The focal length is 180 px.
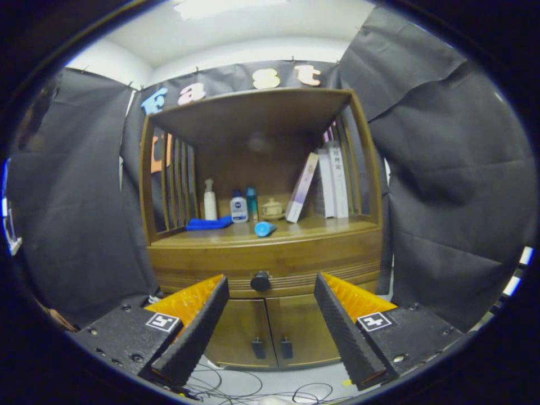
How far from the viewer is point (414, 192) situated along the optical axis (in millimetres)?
711

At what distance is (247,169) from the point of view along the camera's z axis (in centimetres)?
69.0

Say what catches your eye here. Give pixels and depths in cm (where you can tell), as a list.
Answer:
- bench [313,226]
- cabinet [268,327]: 34.1 cm

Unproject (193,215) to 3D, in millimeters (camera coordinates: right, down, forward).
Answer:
(-295, 58, 657)

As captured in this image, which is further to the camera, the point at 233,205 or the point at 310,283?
the point at 233,205

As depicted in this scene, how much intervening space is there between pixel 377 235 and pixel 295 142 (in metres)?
0.514

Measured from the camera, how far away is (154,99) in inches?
36.16

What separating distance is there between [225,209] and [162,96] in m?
1.153

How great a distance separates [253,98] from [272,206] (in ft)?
1.287

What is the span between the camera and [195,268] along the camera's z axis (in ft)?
1.148

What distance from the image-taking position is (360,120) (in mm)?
350

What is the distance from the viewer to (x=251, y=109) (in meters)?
0.438

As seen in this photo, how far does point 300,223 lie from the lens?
51.1 centimetres

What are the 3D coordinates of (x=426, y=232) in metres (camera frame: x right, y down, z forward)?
(0.744, 0.162, 0.605)

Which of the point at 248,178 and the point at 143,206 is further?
the point at 248,178

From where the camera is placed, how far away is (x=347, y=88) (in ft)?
3.191

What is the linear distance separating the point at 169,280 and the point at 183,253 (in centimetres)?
10.5

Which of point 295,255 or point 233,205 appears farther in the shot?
point 233,205
